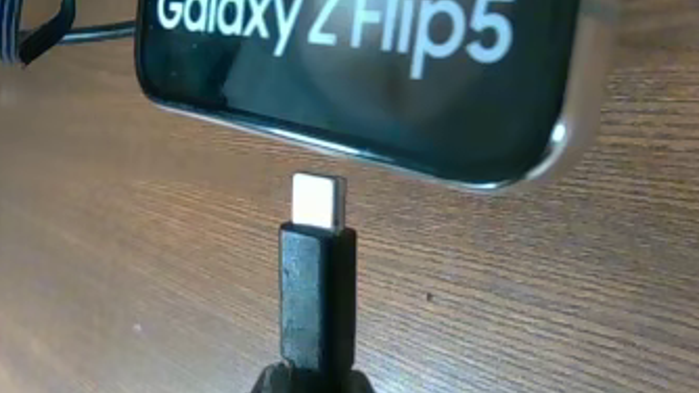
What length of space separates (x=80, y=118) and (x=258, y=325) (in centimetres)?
26.9

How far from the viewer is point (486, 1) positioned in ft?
0.21

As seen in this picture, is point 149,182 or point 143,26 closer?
point 143,26

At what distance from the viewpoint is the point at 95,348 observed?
38.0 cm

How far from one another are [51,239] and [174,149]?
175 millimetres

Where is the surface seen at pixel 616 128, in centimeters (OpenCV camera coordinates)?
(6.5, -1.7, 16.7)

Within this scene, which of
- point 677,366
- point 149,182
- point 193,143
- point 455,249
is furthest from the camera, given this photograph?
point 149,182

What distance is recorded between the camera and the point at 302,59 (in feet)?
0.26

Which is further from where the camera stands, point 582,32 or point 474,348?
point 474,348

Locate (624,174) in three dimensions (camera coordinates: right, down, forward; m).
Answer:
(0.066, -0.005, 0.164)

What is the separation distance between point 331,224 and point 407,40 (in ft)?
0.09

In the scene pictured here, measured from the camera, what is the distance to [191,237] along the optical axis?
0.32 meters

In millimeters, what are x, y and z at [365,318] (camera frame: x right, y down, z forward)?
(5, 39, 223)

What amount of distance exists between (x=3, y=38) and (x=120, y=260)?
207mm

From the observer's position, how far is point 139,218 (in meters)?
0.36

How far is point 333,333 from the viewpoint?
8.8 cm

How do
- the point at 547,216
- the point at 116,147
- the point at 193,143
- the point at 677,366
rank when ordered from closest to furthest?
the point at 677,366
the point at 547,216
the point at 193,143
the point at 116,147

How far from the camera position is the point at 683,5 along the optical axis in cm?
15.9

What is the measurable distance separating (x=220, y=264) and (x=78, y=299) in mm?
162

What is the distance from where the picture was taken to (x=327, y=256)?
0.285 feet

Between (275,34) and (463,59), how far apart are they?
26 mm

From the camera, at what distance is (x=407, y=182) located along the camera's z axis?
218 millimetres

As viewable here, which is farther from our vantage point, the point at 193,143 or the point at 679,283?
the point at 193,143
